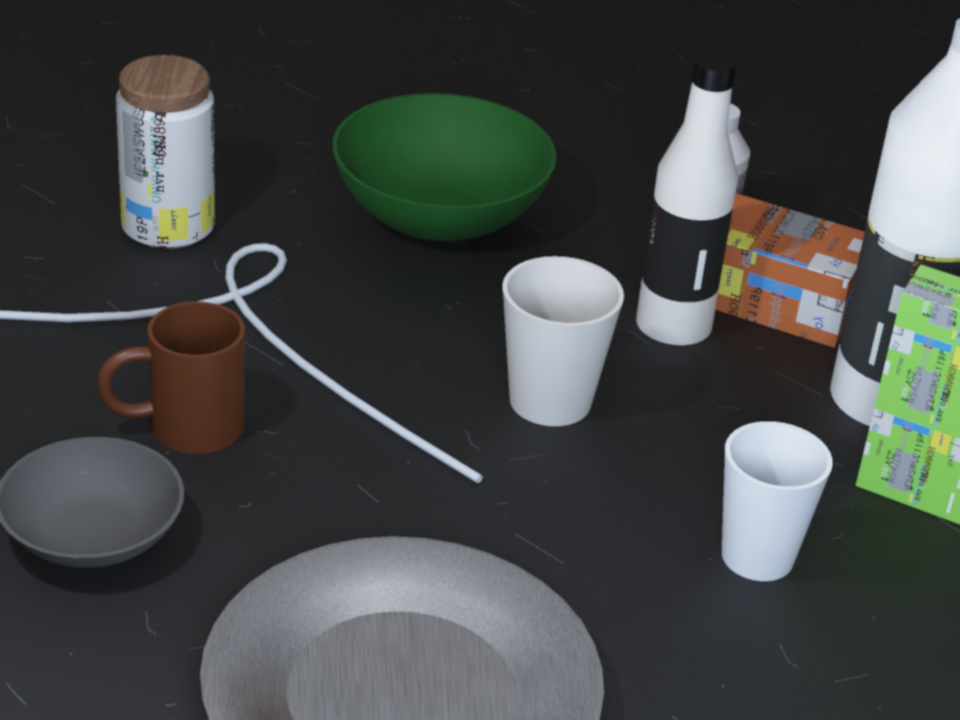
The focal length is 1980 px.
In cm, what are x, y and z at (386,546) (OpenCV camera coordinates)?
(-6.1, 12.2, 129.7)

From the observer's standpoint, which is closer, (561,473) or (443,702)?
(443,702)

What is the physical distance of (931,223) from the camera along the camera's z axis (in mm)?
1363

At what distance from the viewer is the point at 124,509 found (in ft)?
4.369

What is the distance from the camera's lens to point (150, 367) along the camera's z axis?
4.497 feet

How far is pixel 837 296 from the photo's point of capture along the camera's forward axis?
4.999ft

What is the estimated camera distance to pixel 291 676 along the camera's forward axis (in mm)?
1219

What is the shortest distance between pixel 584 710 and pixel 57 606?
0.343m

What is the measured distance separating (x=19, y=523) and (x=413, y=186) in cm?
52.8

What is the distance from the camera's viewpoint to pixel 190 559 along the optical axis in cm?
130.3

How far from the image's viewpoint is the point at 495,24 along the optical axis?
6.412 ft

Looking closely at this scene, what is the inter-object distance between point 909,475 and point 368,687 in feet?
1.392

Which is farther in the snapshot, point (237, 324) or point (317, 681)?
point (237, 324)

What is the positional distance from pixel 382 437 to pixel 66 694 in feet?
1.053

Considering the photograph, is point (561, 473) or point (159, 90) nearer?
point (561, 473)

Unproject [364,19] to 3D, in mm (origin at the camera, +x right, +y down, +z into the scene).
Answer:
(-113, -334, 1943)

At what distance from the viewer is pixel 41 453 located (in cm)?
132.9
